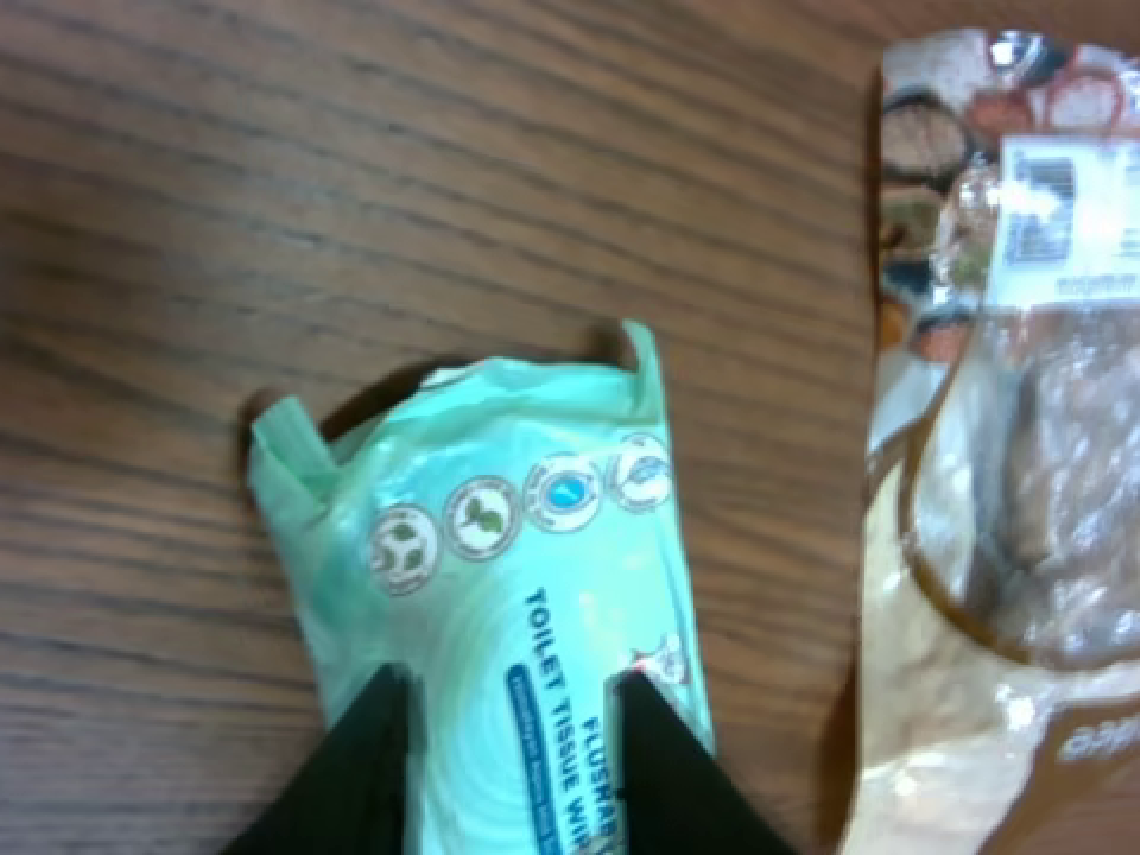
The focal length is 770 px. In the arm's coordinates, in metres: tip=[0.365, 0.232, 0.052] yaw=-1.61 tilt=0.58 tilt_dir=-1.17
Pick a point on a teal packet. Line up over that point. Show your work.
Teal packet: at (476, 523)
Spot straight below the gripper: (472, 649)
Error right in the image ≈ 0.005 m
Error up in the image ≈ 0.016 m
Image right, in the arm's axes = (cos(yaw), sin(yaw)) = (cos(-1.61), sin(-1.61)) = (-0.039, -0.999)
Image up, in the arm's axes = (-sin(yaw), cos(yaw)) = (0.999, -0.039)
Move = error right × image right + error up × image up = 0.005 × (-0.039, -0.999) + 0.016 × (0.999, -0.039) = (0.016, -0.006) m
New position = tip + move = (0.365, 0.232) + (0.016, -0.006) = (0.381, 0.226) m
Distance to move = √(0.016² + (-0.006)²) = 0.017 m
Lined up before the move (within 0.02 m)? 0.017 < 0.02, so yes
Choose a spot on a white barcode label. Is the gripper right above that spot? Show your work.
White barcode label: at (1103, 198)
Spot straight below the gripper: (472, 649)
Error right in the image ≈ 0.170 m
Error up in the image ≈ 0.072 m
Image right, in the arm's axes = (cos(yaw), sin(yaw)) = (cos(-1.61), sin(-1.61)) = (-0.039, -0.999)
Image up, in the arm's axes = (-sin(yaw), cos(yaw)) = (0.999, -0.039)
Move = error right × image right + error up × image up = 0.170 × (-0.039, -0.999) + 0.072 × (0.999, -0.039) = (0.065, -0.173) m
New position = tip + move = (0.365, 0.232) + (0.065, -0.173) = (0.430, 0.059) m
Distance to move = √(0.065² + (-0.173)²) = 0.185 m
Lined up (within 0.02 m)? 0.185 ≥ 0.02, so no
